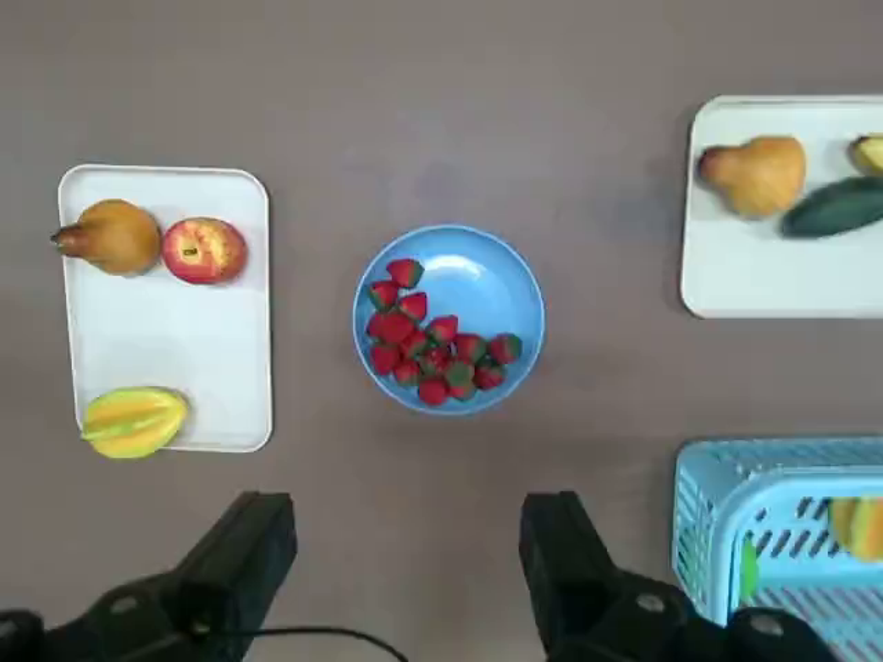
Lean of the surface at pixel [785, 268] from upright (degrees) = 90
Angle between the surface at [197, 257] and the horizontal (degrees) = 3
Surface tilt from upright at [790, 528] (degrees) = 90
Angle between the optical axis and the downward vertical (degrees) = 9
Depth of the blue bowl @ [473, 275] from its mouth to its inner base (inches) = 0.8
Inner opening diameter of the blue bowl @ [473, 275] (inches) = 7.5
